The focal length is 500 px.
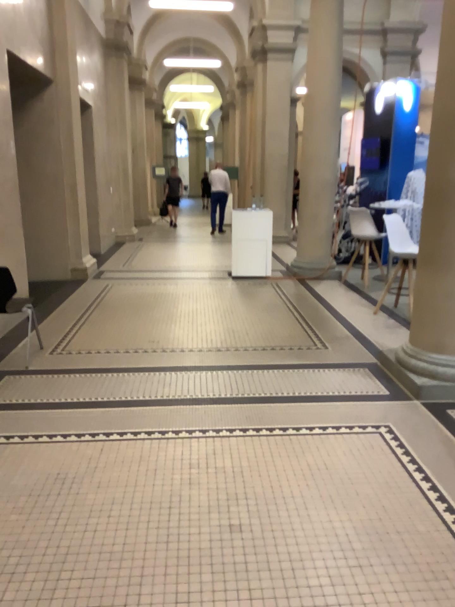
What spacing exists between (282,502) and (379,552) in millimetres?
464

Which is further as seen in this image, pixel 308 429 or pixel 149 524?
pixel 308 429

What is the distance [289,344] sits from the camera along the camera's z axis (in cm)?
434

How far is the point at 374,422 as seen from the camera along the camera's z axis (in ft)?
9.85

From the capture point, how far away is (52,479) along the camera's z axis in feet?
7.99

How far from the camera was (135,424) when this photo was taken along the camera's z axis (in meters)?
2.98

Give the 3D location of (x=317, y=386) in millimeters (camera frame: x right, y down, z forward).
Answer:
(638, 628, 3506)

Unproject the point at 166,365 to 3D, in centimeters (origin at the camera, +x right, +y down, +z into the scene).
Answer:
(-47, 53, 386)

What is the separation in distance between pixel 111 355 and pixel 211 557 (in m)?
2.32

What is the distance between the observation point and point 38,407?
10.4 feet

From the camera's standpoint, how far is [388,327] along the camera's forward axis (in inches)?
185

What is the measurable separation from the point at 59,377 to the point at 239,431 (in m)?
1.49

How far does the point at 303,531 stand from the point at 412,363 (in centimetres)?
178

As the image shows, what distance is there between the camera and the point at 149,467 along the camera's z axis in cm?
254

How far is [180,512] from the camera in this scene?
220 cm

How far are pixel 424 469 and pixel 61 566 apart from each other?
1735 mm

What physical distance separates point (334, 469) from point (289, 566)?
0.70 metres

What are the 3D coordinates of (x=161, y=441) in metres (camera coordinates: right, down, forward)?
(-0.37, 0.81, 2.80)

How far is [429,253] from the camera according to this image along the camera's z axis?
10.9 feet
